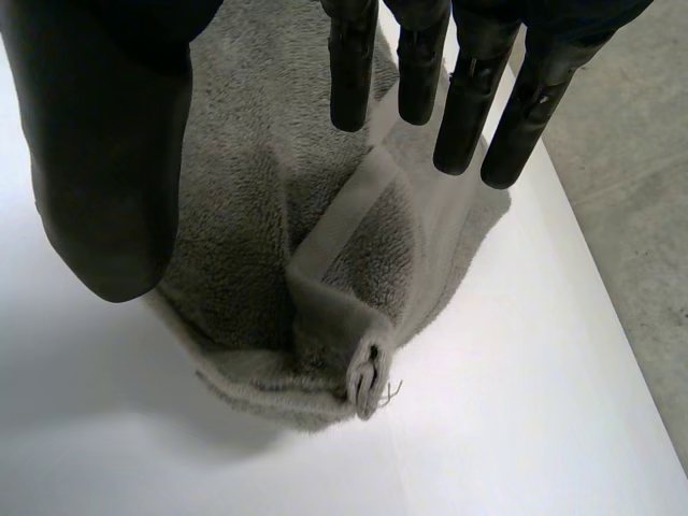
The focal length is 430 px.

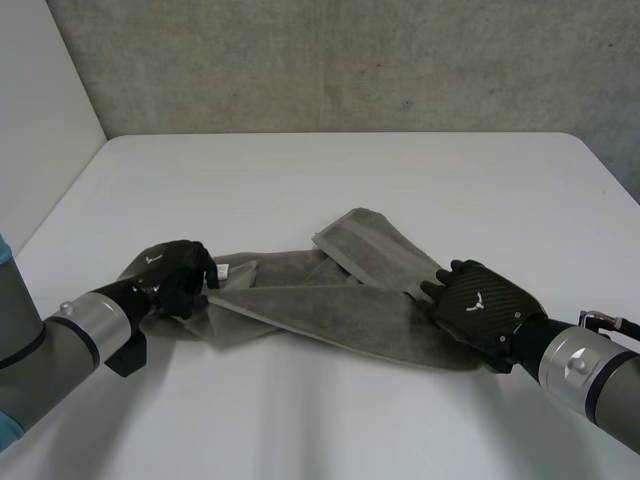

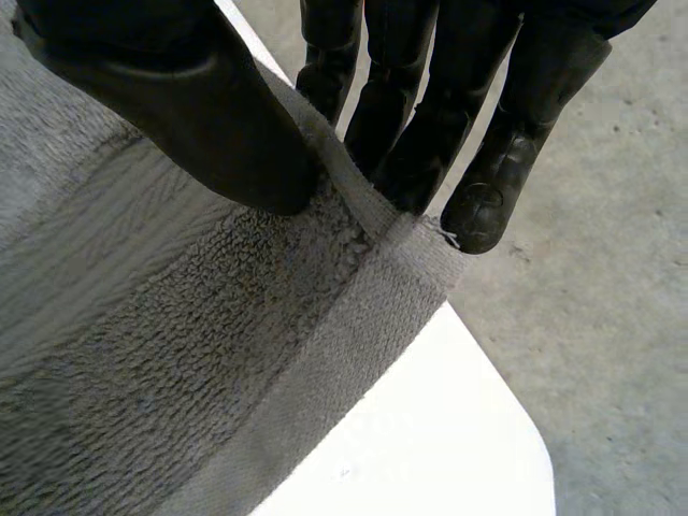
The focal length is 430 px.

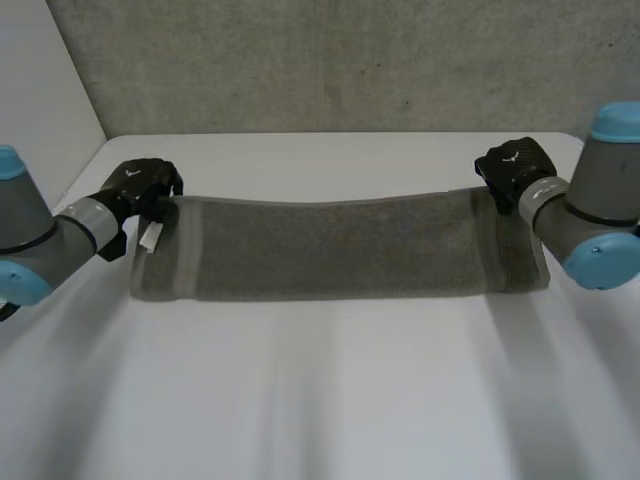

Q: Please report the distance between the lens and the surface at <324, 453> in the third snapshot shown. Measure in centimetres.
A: roughly 23.7 centimetres
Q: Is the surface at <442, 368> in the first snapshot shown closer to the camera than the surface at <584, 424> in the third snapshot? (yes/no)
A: yes
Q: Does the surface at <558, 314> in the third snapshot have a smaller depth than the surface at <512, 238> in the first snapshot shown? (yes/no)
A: no
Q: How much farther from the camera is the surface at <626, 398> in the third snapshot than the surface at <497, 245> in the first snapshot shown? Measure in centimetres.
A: 10.4 centimetres
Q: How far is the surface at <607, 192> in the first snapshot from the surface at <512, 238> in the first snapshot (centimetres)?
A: roughly 33.5 centimetres
